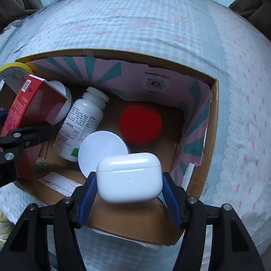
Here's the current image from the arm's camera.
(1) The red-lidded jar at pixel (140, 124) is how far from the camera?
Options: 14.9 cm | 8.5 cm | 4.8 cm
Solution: 14.9 cm
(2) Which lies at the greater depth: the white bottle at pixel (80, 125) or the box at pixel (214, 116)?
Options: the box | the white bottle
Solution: the white bottle
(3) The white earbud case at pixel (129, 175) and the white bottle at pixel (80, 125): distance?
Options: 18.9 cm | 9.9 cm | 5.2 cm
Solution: 9.9 cm
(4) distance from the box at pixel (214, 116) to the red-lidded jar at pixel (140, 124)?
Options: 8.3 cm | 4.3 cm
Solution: 8.3 cm
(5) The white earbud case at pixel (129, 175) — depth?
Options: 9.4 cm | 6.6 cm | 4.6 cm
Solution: 9.4 cm
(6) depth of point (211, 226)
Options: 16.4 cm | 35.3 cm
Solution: 16.4 cm
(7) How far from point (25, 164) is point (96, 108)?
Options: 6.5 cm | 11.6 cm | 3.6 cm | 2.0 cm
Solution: 11.6 cm
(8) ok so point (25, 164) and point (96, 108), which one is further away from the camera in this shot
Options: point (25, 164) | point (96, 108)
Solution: point (96, 108)
